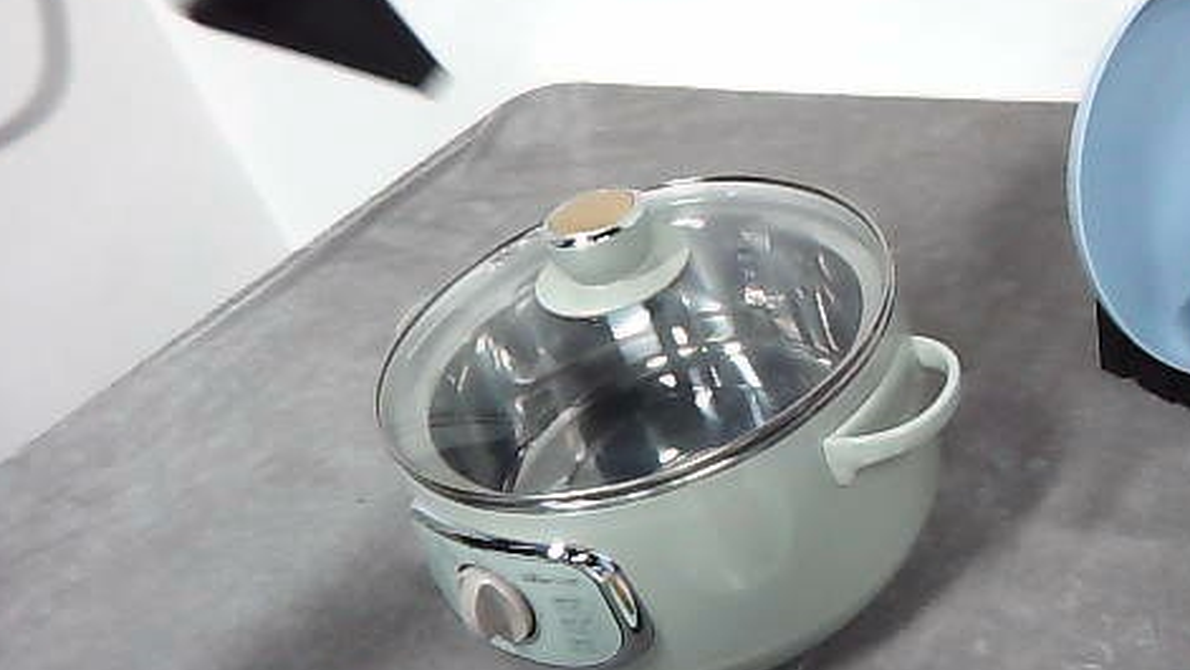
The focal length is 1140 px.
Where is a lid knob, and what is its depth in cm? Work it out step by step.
Pixel: (612, 259)
Opposite edges: (549, 254), (688, 254)
Apparent span = 688 - 549 = 139 px
Actual span ≈ 6.0 cm
Distance from the camera = focal length * actual span / apparent span = 1140 * 6.0 / 139 = 49.2 cm
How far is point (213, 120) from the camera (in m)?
1.565
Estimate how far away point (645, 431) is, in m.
0.580
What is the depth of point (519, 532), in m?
0.450
